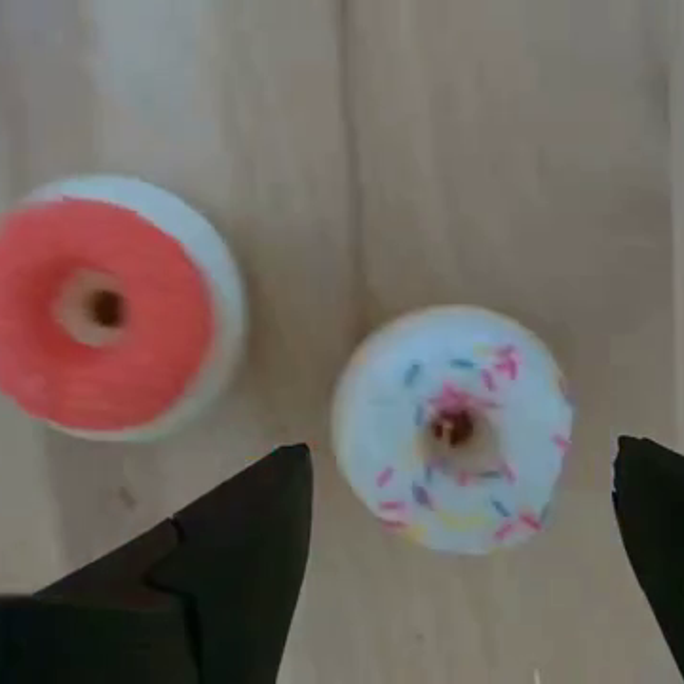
**Question:** What's the lateral misalignment of the tiny red-orange donut seen at <95, 388> relative to the jaws, in cm? Round it. Don't use digits.
**Answer:** left six centimetres

**Question:** How far does the hand need to go straight ahead to be even with the tiny blue donut seen at <455, 411>, in cm? Round it. Don't use digits.
**Answer:** one centimetre

**Question:** Is it an upward or downward move in the gripper's image to point at the tiny red-orange donut seen at <95, 388>?
**Answer:** up

